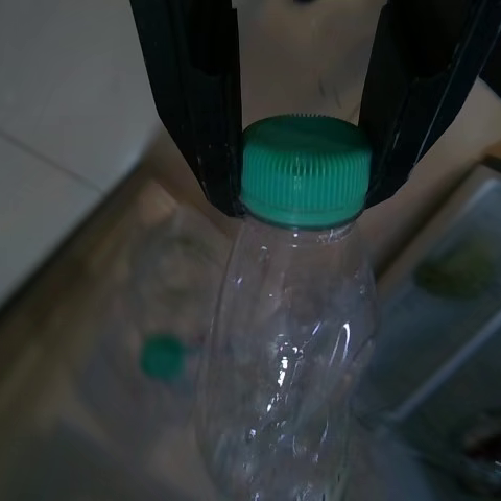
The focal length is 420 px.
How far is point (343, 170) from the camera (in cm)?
8.0
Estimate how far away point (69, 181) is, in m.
0.662
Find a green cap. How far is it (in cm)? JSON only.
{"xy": [307, 164], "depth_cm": 7.9}
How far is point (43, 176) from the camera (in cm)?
65.7
